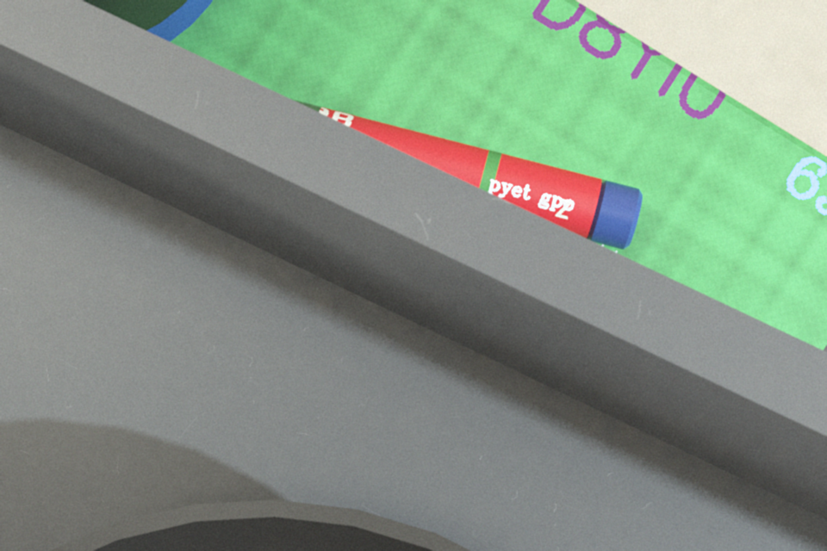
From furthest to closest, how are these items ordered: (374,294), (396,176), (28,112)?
1. (374,294)
2. (28,112)
3. (396,176)

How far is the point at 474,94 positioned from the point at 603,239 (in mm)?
43

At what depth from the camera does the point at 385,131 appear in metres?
0.359

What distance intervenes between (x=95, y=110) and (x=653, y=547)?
0.507 ft

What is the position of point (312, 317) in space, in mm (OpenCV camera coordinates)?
(-21, 9, 363)

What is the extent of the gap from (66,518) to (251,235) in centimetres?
7.1

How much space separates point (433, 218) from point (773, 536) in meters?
0.145

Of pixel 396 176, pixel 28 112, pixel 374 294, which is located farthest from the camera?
pixel 374 294

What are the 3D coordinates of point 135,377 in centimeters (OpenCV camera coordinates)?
(-5.8, 2.1, 36.1)

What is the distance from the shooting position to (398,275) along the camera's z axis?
0.295m

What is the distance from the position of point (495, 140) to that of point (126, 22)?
0.134 meters

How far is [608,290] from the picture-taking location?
24.6 cm

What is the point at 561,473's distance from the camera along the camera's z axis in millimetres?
358

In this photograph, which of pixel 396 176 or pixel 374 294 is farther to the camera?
pixel 374 294

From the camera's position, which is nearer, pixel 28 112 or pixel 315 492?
pixel 28 112

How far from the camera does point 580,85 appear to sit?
372 millimetres

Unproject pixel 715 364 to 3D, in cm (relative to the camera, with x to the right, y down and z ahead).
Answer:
(4.3, 1.3, 24.4)

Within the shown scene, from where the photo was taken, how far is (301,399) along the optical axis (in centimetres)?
36.0

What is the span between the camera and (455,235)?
247mm

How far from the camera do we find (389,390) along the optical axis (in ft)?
1.183

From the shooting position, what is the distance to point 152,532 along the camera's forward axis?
306 millimetres

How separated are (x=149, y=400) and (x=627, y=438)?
100 millimetres

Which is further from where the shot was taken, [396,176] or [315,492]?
[315,492]
